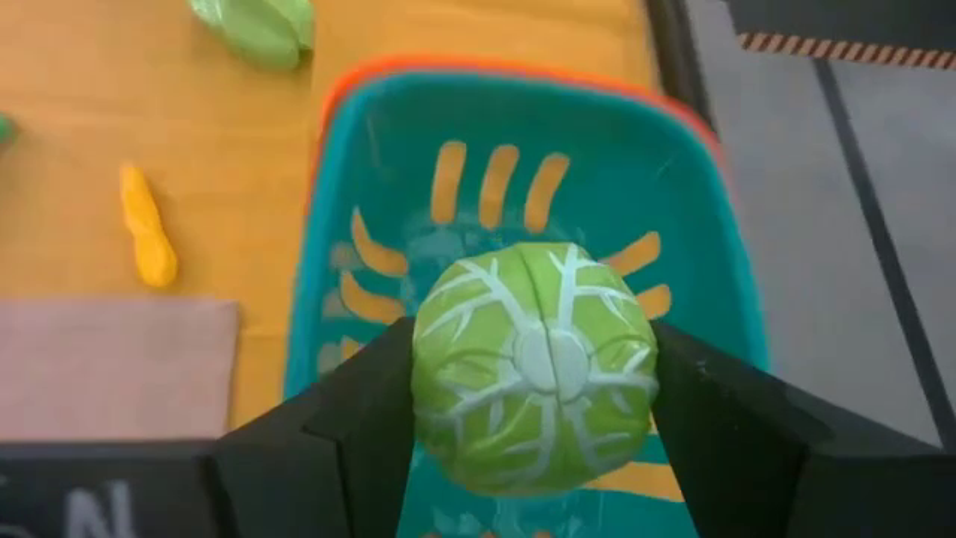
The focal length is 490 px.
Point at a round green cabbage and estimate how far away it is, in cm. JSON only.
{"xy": [537, 366], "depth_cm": 8.2}
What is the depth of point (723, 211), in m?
0.18
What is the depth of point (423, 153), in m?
0.23
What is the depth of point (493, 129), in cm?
22.2
